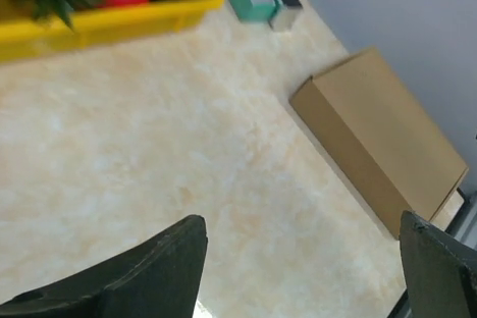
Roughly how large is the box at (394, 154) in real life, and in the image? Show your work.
Physical size ≈ 25.9 cm
Endpoints: (327, 69), (438, 211)
Apparent size = √((438 − 327)² + (211 − 69)²) = 180 px
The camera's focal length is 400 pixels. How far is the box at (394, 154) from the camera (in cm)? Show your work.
Distance from the camera = focal length × physical size ÷ apparent size = 400 × 25.9 ÷ 180 = 57.6 cm
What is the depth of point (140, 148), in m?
0.440
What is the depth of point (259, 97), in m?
0.568
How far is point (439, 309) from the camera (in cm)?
10.3
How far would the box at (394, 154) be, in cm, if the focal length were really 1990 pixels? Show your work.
Distance from the camera = focal length × physical size ÷ apparent size = 1990 × 25.9 ÷ 180 = 286.3 cm
